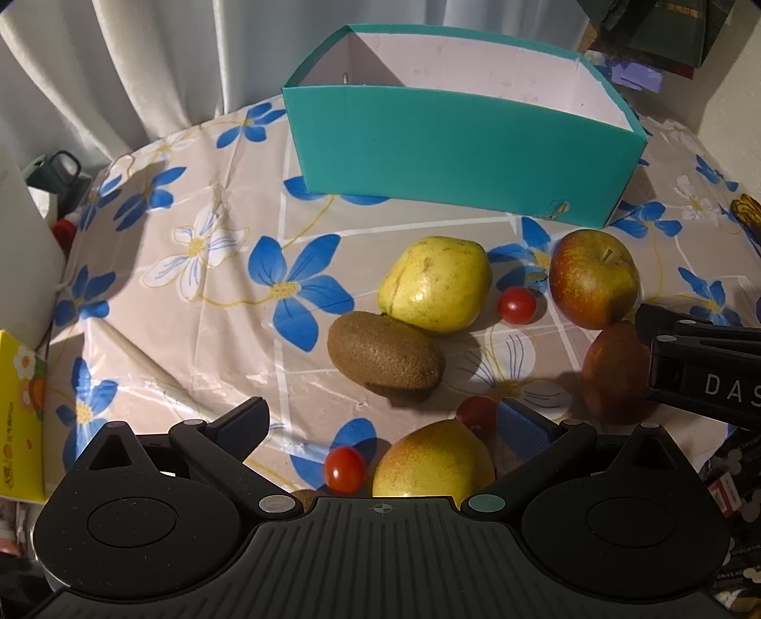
Is the pixel column number of the red-green apple at (593, 272) higher than that of the image's centre column?

yes

From the camera's perspective, is 'to the right of the red-green apple at (593, 272)' a wrong description of where the kiwi at (384, 355) is?

yes

